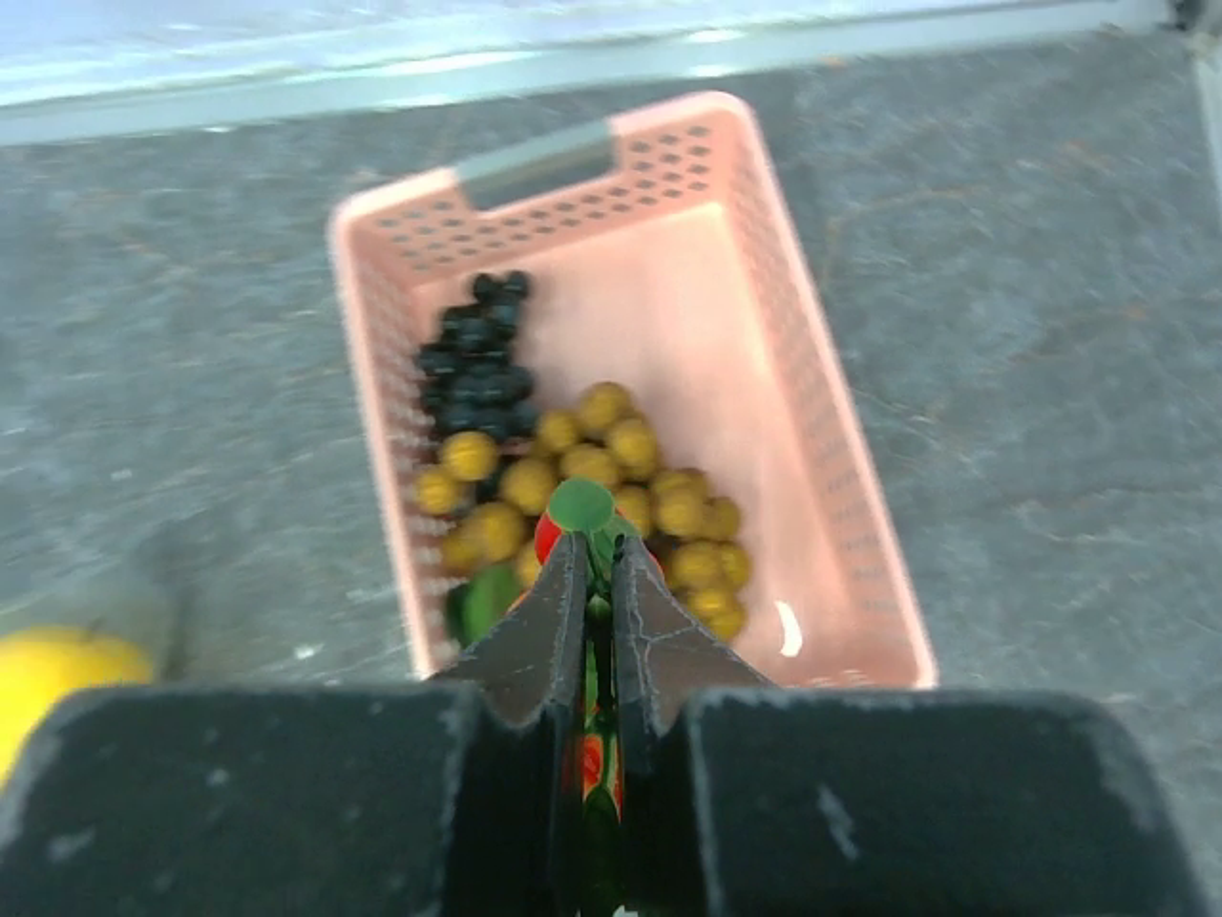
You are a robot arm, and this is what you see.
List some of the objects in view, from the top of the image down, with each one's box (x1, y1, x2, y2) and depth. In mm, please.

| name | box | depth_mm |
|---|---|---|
| pink plastic basket | [332, 94, 936, 688] | 429 |
| yellow round fruit | [577, 382, 632, 439] | 338 |
| yellow round fruit | [535, 409, 580, 455] | 351 |
| yellow round fruit | [605, 416, 659, 481] | 327 |
| yellow round fruit | [441, 430, 498, 483] | 320 |
| yellow round fruit | [559, 443, 621, 489] | 329 |
| yellow round fruit | [498, 457, 558, 516] | 343 |
| yellow object | [414, 466, 466, 516] | 325 |
| yellow round fruit | [615, 485, 653, 539] | 335 |
| yellow round fruit | [655, 485, 705, 539] | 327 |
| yellow object | [701, 497, 741, 541] | 351 |
| yellow round fruit | [470, 502, 527, 564] | 335 |
| yellow round fruit | [439, 523, 481, 577] | 357 |
| yellow round fruit | [672, 541, 722, 590] | 330 |
| yellow round fruit | [718, 543, 752, 590] | 352 |
| yellow object | [0, 627, 155, 785] | 339 |

